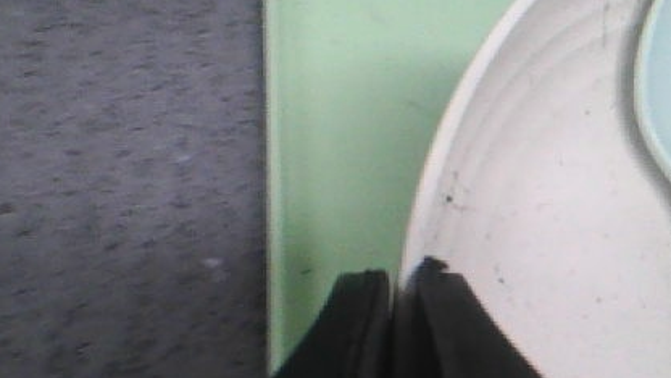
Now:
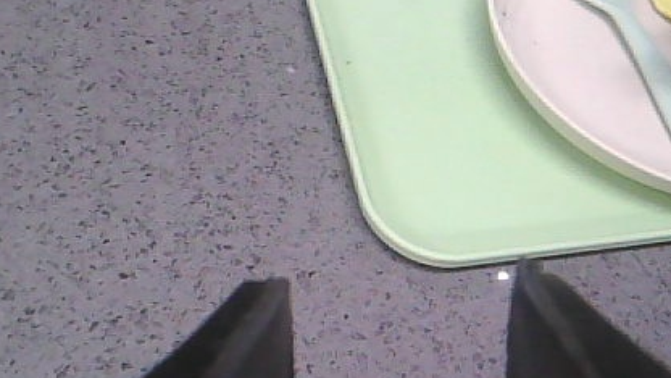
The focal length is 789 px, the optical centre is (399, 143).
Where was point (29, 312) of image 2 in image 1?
out of view
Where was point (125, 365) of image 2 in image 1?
out of view
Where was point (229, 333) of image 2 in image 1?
on the gripper
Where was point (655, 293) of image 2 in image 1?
out of view
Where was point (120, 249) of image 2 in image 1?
out of view
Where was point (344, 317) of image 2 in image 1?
out of view
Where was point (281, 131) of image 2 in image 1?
out of view
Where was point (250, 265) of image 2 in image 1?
out of view
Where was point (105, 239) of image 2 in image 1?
out of view
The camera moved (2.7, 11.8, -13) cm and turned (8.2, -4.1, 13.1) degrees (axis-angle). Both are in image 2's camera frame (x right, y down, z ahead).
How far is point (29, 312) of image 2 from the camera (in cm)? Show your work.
Same point in image 1: out of view, so can't triangulate
Depth by eye ≈ 27.1 cm
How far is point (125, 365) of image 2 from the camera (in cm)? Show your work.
Same point in image 1: out of view, so can't triangulate
Depth by eye ≈ 26.6 cm
